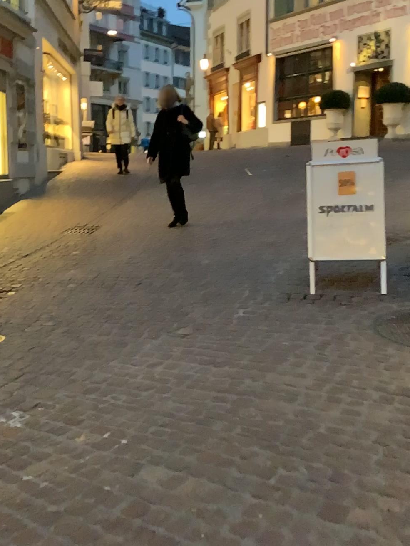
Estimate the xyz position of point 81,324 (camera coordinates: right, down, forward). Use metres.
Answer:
(-0.81, 0.34, 4.35)

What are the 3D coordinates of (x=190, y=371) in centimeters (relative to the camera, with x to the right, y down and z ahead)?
(-7, 51, 349)

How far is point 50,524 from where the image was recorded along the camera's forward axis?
227 centimetres

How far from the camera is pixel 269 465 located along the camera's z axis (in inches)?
99.3

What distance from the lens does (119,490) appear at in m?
2.44

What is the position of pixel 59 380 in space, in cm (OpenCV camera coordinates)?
(-76, 56, 349)

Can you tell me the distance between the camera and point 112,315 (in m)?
4.51

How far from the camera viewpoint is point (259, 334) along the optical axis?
3975 millimetres

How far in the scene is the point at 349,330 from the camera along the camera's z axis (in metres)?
3.93

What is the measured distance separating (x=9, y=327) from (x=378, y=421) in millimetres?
2561

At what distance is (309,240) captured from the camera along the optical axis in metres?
4.75

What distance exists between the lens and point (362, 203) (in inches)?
186

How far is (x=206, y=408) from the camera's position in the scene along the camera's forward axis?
3.03 meters
